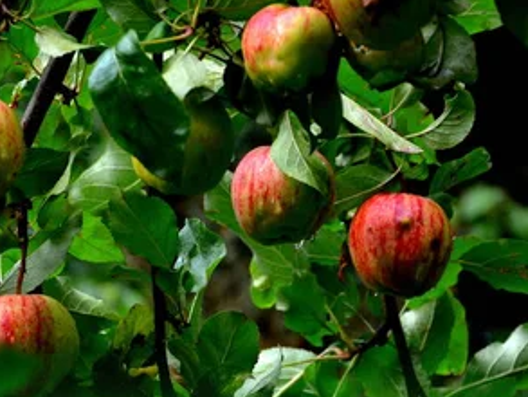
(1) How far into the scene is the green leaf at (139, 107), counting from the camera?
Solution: 93.2 cm
